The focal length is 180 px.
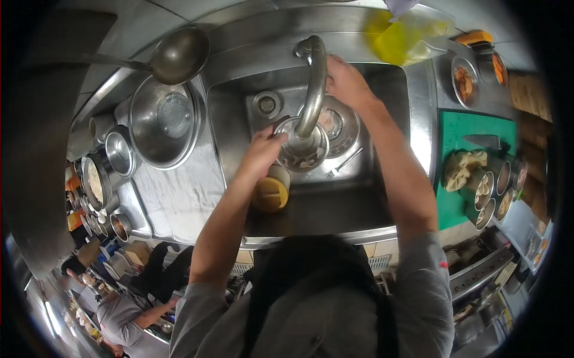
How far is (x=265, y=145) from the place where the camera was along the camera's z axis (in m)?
0.352

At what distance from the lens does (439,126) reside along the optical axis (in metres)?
0.332

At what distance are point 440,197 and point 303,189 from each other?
1.927 feet

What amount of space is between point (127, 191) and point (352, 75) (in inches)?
35.44

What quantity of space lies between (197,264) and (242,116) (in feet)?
1.833

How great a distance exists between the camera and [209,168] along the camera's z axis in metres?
0.479

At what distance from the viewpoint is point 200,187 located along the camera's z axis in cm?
50.9

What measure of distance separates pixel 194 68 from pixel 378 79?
0.527 metres

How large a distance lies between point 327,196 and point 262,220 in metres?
0.337

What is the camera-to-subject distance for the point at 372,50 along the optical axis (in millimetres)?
319

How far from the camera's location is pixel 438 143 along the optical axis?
13.73 inches

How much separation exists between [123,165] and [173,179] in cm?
20.3

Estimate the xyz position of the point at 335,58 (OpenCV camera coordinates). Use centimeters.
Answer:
(11.4, -23.2, 29.4)

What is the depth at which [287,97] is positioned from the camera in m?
0.659

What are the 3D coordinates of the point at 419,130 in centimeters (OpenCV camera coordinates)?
(37.5, -12.2, 36.9)

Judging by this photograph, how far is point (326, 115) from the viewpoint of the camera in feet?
2.032

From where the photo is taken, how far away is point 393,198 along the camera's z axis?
26.9 cm

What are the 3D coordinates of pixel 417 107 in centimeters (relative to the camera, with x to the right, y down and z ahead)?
(35.8, -17.9, 34.7)
